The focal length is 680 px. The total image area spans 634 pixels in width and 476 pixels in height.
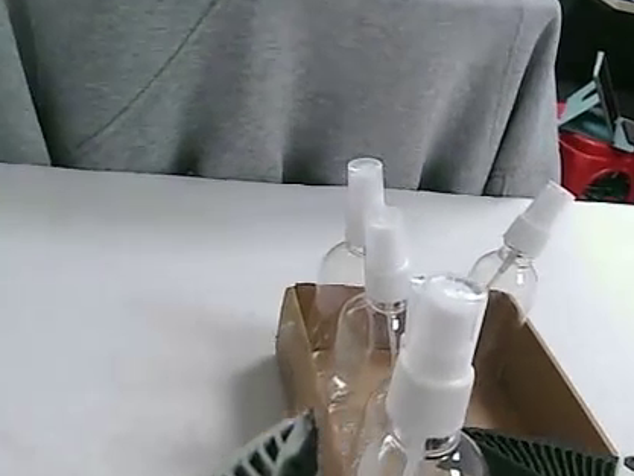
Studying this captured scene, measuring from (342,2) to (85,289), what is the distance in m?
0.263

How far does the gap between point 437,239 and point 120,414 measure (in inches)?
11.43

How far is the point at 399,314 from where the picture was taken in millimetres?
325

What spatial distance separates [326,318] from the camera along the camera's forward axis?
0.411 m

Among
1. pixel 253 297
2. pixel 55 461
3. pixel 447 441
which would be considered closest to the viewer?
pixel 447 441

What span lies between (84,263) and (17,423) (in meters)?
0.130

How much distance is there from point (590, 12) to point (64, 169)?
170.4cm

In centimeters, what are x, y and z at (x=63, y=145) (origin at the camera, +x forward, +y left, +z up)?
(53.3, 18.7, 6.8)

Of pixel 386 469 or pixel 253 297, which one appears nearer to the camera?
pixel 386 469

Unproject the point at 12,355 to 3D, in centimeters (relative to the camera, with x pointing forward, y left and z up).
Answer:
(38.6, 16.5, -6.4)

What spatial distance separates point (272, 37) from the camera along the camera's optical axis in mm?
501

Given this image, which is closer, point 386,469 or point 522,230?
point 386,469

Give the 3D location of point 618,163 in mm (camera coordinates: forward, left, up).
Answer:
(1607, -719, 179)

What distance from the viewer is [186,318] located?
43.0 cm

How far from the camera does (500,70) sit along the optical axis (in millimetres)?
555

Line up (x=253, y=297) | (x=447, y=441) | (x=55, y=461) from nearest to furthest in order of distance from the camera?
(x=447, y=441)
(x=55, y=461)
(x=253, y=297)

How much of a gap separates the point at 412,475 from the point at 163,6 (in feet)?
1.283

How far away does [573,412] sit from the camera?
13.91 inches

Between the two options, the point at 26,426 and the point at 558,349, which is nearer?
the point at 26,426

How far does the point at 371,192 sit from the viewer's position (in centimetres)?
33.9

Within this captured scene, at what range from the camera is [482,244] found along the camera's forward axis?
56.3cm

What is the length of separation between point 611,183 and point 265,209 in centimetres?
136.0

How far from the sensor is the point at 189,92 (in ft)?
1.688
